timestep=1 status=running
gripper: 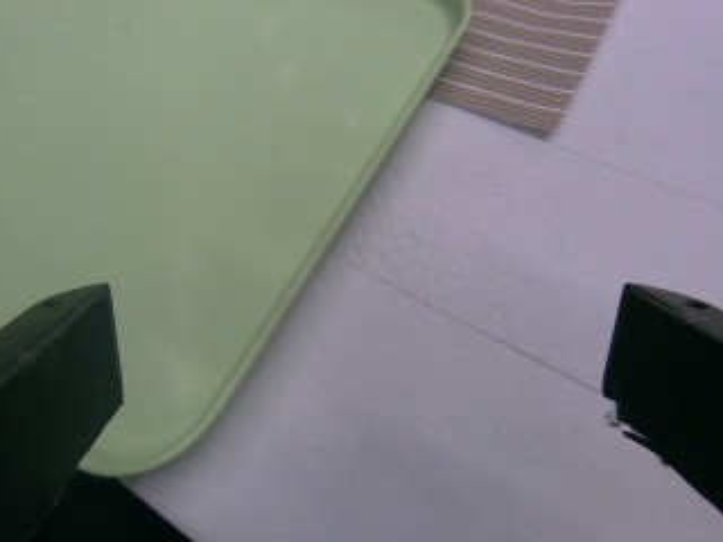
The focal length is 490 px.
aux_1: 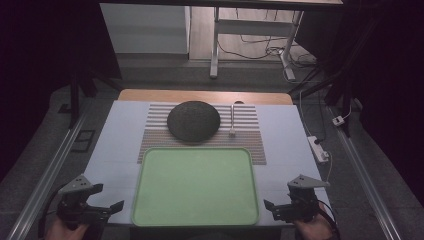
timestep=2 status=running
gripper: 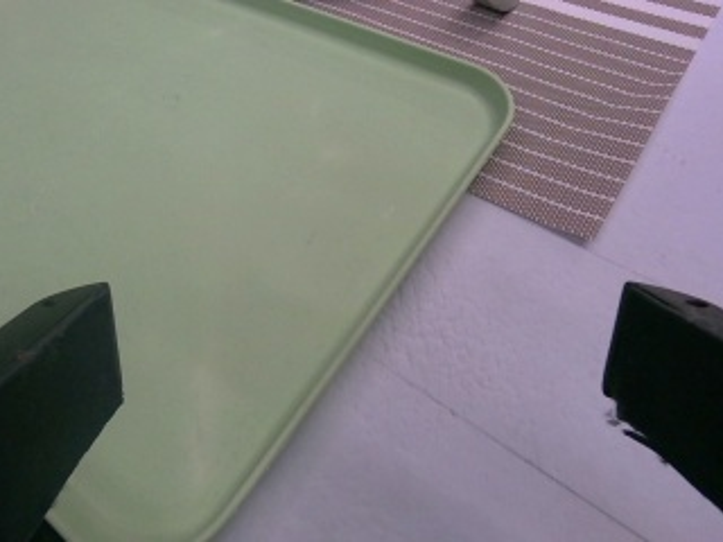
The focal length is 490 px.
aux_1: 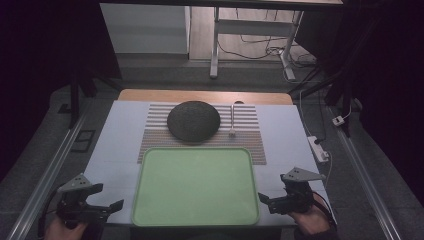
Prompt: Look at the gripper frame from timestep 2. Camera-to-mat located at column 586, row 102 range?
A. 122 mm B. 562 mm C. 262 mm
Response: C

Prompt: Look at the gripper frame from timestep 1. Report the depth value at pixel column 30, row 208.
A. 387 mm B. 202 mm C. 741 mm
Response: B

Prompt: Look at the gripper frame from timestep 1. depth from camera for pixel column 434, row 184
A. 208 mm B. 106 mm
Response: A

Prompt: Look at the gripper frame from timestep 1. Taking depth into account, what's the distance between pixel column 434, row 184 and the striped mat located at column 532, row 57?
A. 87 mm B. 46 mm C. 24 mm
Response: A

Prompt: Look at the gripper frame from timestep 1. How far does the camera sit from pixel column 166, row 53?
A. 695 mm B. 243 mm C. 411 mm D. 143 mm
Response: B

